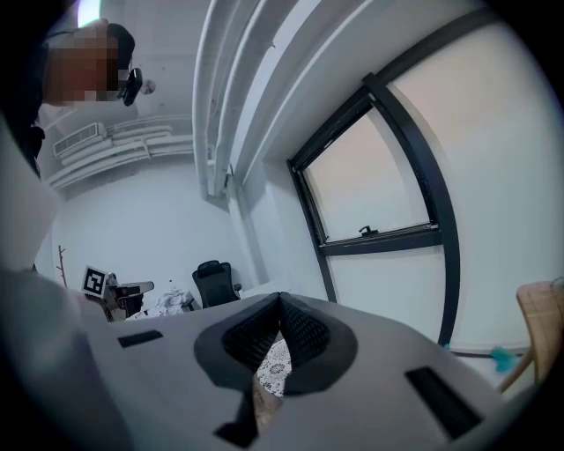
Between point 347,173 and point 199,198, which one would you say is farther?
point 199,198

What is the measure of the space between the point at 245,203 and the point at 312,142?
113.4 cm

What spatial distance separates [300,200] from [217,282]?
134.8cm

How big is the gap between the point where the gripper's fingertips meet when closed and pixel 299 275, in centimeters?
96.8

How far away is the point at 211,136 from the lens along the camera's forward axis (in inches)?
62.07

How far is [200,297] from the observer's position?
1406 millimetres

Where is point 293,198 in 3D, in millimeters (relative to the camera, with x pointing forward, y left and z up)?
(1117, -101, 239)

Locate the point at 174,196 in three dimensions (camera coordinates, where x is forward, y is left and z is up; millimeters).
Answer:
(1487, 1459, 402)

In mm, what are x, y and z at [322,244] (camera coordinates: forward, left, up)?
(1070, -332, -149)

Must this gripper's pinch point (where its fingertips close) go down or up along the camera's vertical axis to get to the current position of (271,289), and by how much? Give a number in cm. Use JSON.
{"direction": "down", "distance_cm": 34.9}

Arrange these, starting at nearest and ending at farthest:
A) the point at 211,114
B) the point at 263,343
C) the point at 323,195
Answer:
the point at 263,343, the point at 323,195, the point at 211,114

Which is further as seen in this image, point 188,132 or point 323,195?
point 188,132

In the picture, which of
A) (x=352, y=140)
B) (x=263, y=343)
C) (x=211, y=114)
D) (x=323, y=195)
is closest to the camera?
(x=263, y=343)

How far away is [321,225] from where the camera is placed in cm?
108.2

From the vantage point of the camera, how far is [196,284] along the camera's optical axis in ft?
4.48

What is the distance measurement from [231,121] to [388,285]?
151.2cm

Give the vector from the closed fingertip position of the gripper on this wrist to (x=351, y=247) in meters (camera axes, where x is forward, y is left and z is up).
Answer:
(0.735, -0.478, -0.087)

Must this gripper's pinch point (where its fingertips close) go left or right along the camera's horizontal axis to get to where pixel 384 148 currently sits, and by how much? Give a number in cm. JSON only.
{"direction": "right", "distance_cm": 56.3}

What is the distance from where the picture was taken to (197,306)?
4.467 ft

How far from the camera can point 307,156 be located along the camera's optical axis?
97.0cm

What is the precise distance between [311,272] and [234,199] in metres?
1.12

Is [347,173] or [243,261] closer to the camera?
[347,173]

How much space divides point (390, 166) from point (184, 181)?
2227 millimetres

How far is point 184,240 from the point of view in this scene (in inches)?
57.92

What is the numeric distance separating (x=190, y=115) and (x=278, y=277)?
226.9cm

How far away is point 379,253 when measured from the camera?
70.8cm

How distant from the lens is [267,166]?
41.93 inches
